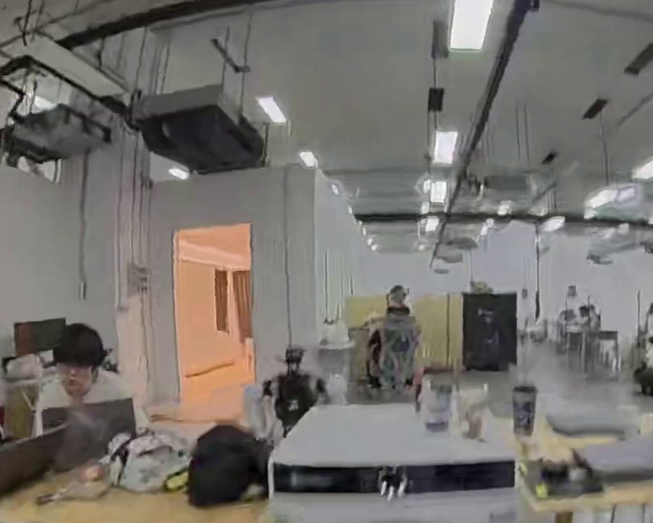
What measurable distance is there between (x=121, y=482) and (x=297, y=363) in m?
1.335

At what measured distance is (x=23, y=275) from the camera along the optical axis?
5.046 meters

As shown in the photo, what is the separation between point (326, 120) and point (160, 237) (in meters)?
3.795

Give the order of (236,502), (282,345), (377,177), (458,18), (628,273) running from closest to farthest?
(236,502), (458,18), (282,345), (628,273), (377,177)

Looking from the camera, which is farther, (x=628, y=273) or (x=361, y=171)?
(x=361, y=171)

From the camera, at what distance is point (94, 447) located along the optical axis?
1318 millimetres

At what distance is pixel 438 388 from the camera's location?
1.164 metres

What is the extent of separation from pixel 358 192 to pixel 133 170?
3.851 metres

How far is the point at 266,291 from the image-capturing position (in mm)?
6134

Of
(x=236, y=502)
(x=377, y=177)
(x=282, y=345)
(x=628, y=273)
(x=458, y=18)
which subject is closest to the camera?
(x=236, y=502)

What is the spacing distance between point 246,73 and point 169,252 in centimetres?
312.8

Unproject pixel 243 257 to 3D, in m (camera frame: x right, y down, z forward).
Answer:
(-1.124, -0.082, 6.567)

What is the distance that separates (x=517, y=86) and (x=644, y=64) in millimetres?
2149

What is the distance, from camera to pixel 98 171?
5.938 m

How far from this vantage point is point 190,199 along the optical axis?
20.880ft

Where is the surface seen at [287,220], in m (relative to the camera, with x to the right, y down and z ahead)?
(-0.501, -0.526, 6.211)

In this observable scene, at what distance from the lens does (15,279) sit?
491.9 cm

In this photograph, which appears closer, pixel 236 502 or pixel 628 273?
pixel 236 502

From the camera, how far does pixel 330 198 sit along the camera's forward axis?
6.958 m

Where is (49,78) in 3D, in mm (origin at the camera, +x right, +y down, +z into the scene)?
(-3175, -2227, 4835)

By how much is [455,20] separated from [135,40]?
415.1 centimetres

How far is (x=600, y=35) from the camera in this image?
5.714 m

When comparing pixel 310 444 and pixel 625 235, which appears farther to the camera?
pixel 625 235
